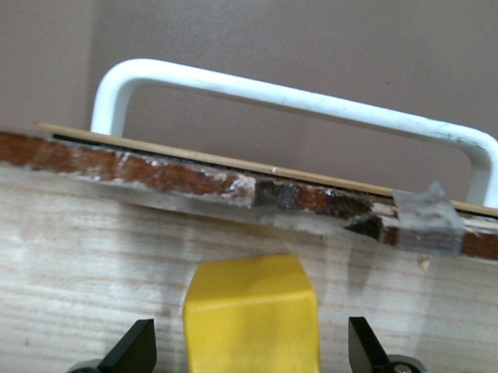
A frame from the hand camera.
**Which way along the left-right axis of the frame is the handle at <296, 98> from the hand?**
right

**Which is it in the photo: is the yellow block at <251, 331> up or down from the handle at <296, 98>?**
down

